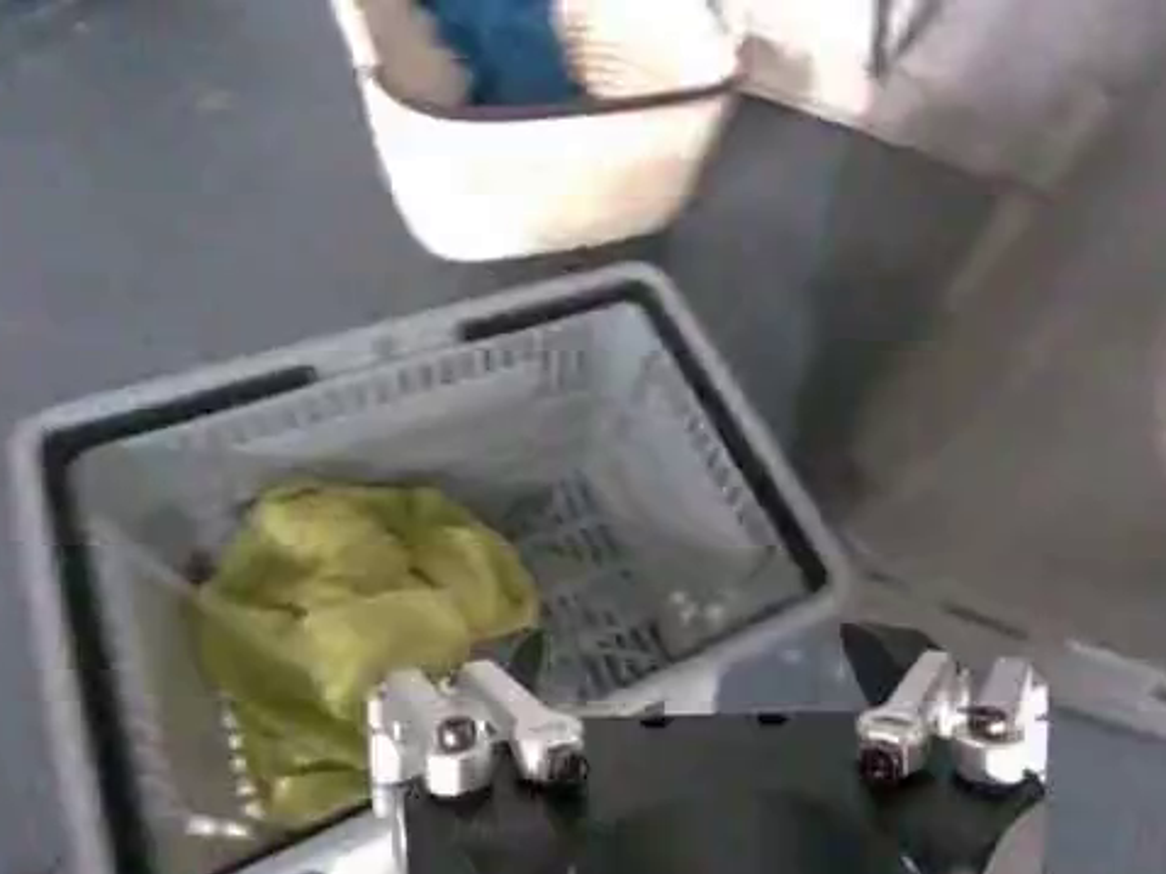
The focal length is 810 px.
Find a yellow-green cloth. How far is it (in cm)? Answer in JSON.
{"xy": [363, 583], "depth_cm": 56.7}
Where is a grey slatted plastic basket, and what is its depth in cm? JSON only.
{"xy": [548, 400], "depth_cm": 65.5}
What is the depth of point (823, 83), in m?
1.103
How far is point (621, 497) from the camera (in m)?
0.708
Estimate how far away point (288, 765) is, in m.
0.529
